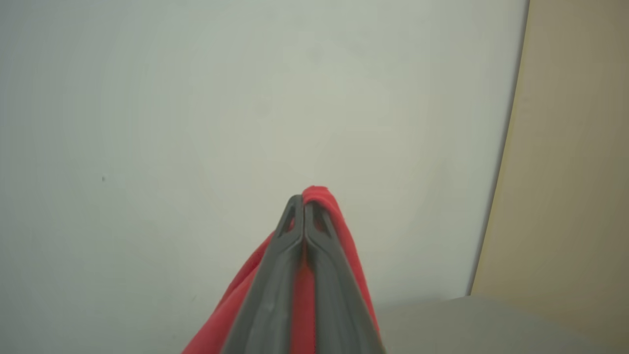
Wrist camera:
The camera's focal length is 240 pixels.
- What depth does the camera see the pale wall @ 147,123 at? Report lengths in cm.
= 42.8
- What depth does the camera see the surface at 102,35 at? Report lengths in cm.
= 37.3
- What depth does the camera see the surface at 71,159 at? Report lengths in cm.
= 38.7
